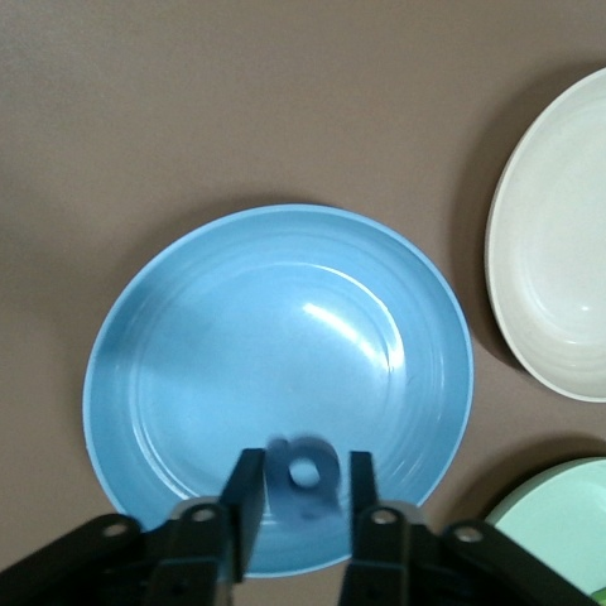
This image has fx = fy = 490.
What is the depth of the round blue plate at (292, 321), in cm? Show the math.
Actual span ≈ 19.6 cm
Edges: (112, 307), (450, 461)
Span in the image = √((450 - 112)² + (461 - 307)²) = 371 px
Depth = focal length × actual span / span in the image = 490 × 19.6 / 371 = 25.9 cm
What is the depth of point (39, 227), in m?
0.220
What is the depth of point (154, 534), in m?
0.117
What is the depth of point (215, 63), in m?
0.226
